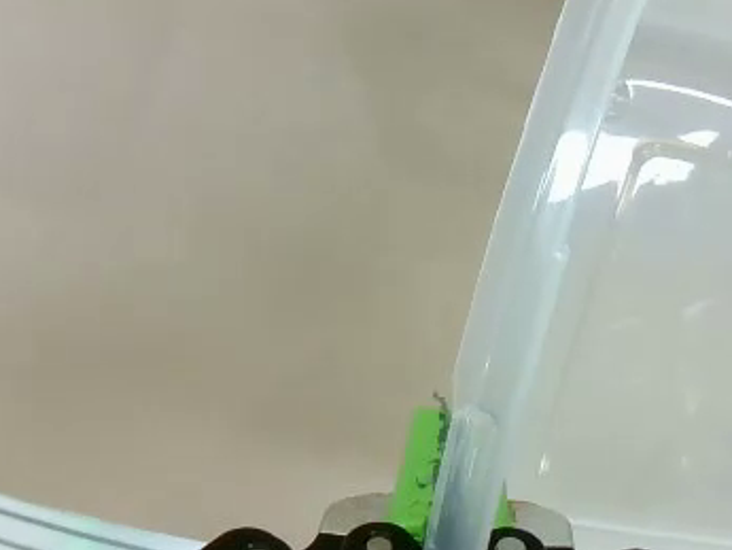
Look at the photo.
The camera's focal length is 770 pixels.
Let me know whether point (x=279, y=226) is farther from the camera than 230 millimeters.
Yes.
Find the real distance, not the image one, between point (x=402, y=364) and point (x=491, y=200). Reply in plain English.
Approximately 83 millimeters.
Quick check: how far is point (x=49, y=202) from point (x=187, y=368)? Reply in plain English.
Somewhere around 97 millimeters.
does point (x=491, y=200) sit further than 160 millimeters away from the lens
Yes.
